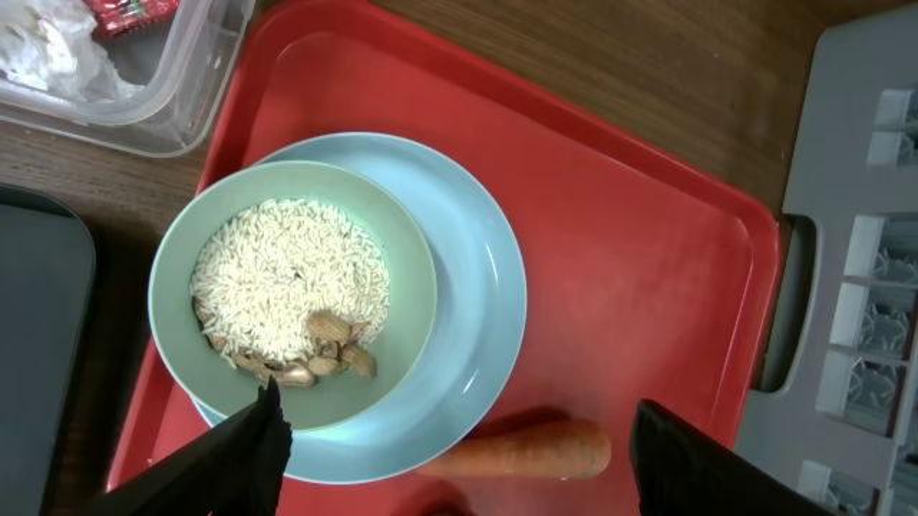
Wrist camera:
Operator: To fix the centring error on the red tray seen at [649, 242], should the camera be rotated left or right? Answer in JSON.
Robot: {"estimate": "right"}
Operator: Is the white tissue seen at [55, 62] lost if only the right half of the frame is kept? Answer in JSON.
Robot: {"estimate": "yes"}
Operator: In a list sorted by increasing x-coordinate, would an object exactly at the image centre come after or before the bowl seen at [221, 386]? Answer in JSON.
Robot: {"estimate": "after"}
